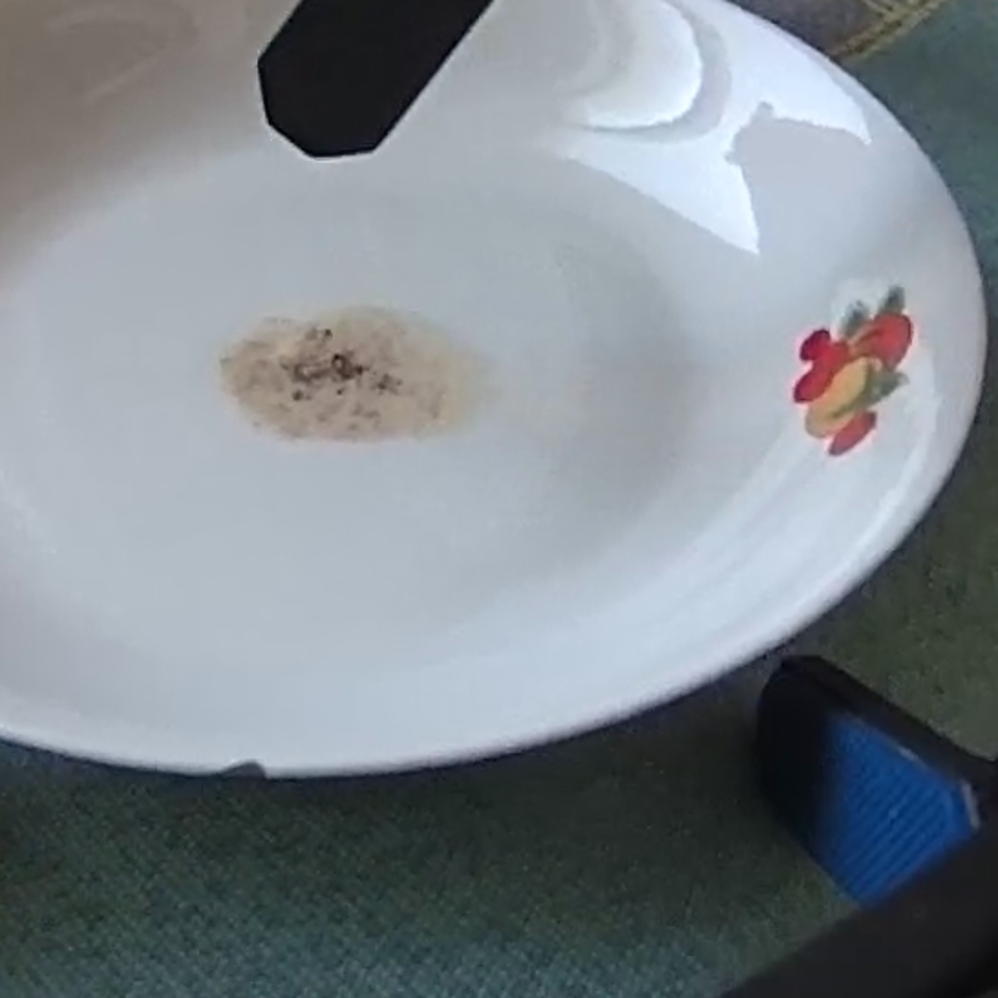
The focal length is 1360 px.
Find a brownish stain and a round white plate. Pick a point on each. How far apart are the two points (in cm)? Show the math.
Brownish stain: pixel (351, 375), depth ≈ 19.7 cm
Round white plate: pixel (41, 472), depth ≈ 18.4 cm
Gap across the image ≈ 4.5 cm
Depth gap = 19.7 - 18.4 = 1.3 cm
Distance = √(gap across the image² + depth gap²) = √(4.5² + 1.3²) = 4.7 cm
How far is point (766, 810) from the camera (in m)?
0.142
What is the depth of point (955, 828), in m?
0.095
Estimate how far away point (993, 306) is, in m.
0.209
